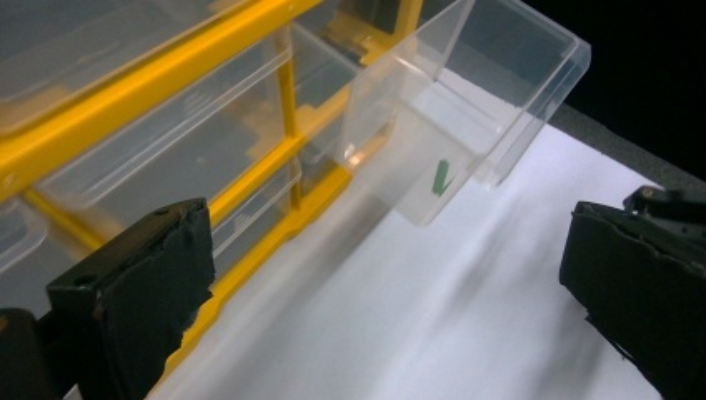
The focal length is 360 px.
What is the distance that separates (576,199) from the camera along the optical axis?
0.380 metres

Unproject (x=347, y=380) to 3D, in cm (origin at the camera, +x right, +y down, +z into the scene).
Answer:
(-0.5, 13.7, 27.5)

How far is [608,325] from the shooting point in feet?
0.247

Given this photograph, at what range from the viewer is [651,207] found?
0.725 ft

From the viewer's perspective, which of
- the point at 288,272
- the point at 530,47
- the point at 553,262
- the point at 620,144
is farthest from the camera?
the point at 620,144

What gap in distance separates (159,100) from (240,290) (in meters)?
0.204

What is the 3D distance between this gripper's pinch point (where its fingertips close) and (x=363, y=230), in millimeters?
228

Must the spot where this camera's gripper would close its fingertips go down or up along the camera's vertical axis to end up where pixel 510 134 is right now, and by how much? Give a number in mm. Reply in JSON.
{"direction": "up", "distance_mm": 37}

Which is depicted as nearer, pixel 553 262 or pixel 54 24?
pixel 54 24

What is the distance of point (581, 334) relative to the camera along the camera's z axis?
309 mm

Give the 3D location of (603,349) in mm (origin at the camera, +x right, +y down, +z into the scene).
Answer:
(213, 126, 305)

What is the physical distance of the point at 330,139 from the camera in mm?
218

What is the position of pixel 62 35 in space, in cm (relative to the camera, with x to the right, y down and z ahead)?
(-8.4, -4.8, 10.4)

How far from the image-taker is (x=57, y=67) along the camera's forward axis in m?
0.107

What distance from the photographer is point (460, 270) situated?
0.328 m

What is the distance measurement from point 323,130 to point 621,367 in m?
0.313

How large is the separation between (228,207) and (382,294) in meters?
0.159

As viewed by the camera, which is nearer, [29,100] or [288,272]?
[29,100]

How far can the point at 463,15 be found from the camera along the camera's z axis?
0.730 ft

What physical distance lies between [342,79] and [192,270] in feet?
0.401

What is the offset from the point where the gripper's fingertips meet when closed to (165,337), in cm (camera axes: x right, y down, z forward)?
(-4.6, 1.9, -4.3)

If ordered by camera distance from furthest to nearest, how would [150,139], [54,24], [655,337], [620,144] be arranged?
[620,144] → [150,139] → [54,24] → [655,337]

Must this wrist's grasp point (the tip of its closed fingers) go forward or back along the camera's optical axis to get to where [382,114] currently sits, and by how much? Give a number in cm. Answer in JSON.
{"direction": "forward", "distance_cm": 6.1}

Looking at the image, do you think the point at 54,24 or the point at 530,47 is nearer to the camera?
the point at 54,24

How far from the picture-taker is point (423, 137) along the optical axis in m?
0.165

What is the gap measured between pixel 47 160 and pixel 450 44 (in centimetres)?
23.0

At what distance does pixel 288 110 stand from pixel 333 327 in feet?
0.578
